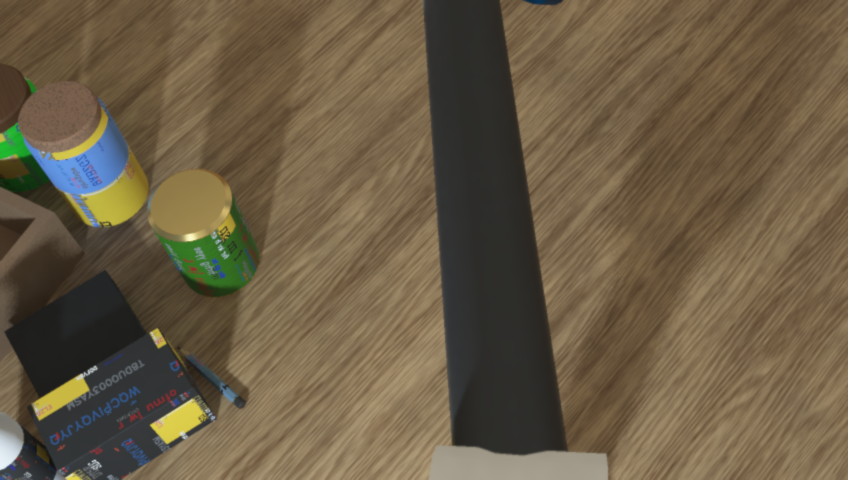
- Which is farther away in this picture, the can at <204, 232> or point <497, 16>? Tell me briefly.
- My answer is the can at <204, 232>.
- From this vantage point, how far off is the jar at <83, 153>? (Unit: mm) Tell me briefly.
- Maybe 931 millimeters.
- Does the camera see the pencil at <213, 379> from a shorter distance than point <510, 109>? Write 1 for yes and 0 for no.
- 0
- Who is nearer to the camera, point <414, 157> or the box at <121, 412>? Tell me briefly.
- The box at <121, 412>.
